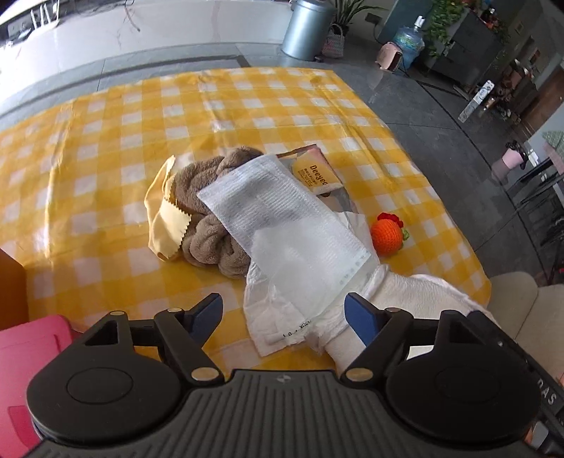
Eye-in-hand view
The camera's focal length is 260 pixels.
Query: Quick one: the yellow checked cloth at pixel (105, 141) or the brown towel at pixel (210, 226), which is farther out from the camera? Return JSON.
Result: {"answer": "yellow checked cloth"}
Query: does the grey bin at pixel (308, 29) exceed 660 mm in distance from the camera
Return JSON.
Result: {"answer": true}
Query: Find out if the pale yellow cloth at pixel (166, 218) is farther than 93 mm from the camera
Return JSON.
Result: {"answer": true}
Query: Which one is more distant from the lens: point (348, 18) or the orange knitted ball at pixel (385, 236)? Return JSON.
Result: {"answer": "point (348, 18)"}
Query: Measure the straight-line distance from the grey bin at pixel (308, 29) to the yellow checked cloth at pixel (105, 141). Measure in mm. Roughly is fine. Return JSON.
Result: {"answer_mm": 1375}
